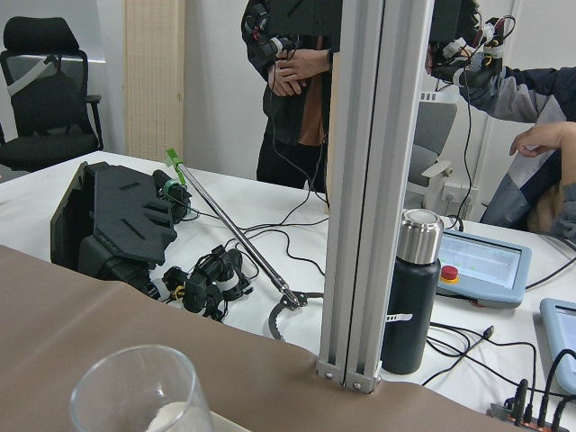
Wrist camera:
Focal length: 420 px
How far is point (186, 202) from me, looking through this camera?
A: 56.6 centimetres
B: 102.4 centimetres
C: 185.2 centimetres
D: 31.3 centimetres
B
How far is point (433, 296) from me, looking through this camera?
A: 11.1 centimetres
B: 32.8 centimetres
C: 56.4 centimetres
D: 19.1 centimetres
C
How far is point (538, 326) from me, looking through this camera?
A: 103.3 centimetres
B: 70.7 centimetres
B
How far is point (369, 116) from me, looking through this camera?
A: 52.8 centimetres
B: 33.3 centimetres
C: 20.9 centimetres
B
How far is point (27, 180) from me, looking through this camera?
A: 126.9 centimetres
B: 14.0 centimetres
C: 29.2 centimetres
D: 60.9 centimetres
A
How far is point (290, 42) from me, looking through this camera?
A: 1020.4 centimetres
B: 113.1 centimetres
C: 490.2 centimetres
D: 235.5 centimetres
B
